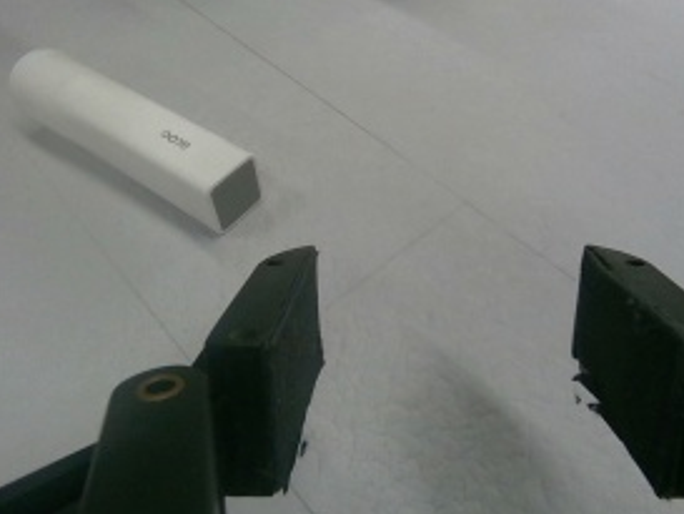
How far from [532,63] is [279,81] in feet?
0.33

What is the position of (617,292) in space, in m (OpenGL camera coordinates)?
(0.043, -0.005, -0.080)

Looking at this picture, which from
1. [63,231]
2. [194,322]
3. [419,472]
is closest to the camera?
[419,472]

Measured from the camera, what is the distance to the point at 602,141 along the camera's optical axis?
0.606 ft

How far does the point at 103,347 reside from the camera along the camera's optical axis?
0.15 m

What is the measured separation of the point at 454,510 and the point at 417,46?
0.18m

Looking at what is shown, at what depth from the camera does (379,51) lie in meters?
0.22

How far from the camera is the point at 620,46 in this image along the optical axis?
0.727ft

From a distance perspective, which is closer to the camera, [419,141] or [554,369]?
[554,369]

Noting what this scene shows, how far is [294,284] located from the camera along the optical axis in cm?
8.5

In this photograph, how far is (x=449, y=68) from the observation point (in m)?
0.21

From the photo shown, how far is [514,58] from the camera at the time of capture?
0.22 metres

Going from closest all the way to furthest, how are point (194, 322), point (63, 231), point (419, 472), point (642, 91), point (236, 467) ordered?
point (236, 467), point (419, 472), point (194, 322), point (63, 231), point (642, 91)

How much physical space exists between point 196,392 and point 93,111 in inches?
5.20

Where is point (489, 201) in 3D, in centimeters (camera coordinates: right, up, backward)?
(4.7, 1.8, -17.0)

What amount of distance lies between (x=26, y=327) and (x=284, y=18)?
16.3cm

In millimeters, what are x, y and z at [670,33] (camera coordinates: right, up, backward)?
(146, 99, -227)

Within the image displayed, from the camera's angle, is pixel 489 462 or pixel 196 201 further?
pixel 196 201

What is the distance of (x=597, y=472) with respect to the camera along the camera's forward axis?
11.8 centimetres

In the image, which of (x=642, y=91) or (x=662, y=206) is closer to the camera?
(x=662, y=206)

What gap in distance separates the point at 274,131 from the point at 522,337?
0.11 meters

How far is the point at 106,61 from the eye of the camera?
0.23 metres

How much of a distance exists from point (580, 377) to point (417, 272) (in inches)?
2.04
